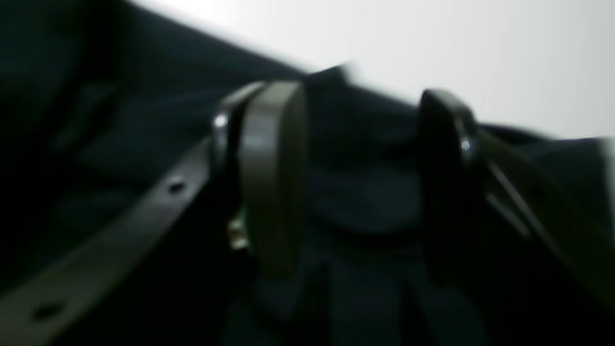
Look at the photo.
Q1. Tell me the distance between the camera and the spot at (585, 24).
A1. 30.0 cm

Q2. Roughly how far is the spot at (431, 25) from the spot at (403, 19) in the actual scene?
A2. 1.9 cm

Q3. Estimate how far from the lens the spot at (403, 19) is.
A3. 29.4 cm

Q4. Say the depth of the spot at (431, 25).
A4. 29.3 cm

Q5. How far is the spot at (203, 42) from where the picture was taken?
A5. 27.7 cm

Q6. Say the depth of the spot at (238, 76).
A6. 26.2 cm

